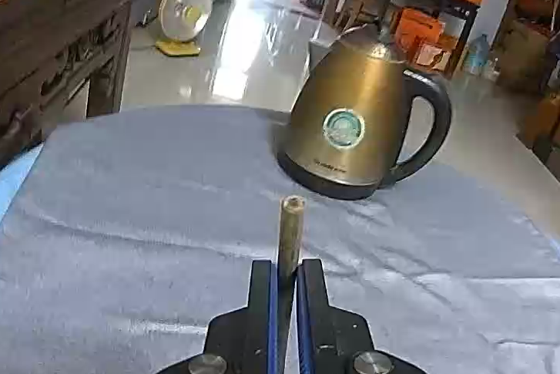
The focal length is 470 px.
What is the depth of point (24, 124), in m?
0.53
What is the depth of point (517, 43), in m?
4.39
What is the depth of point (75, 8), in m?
0.60
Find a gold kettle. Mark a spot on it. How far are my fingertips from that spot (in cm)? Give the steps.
Where the fingertips would meet: pixel (276, 275), depth ≈ 13.1 cm
Gold kettle: pixel (349, 118), depth ≈ 58.6 cm
Forward = object depth - fingertip depth = 58.6 - 13.1 = 45.5 cm
Right of the fingertips ≈ 9.0 cm
Down from the fingertips ≈ -7.7 cm
Total distance = √(forward² + right² + down²) = √(45.5² + 9.0² + (-7.7)²) = 47.0 cm
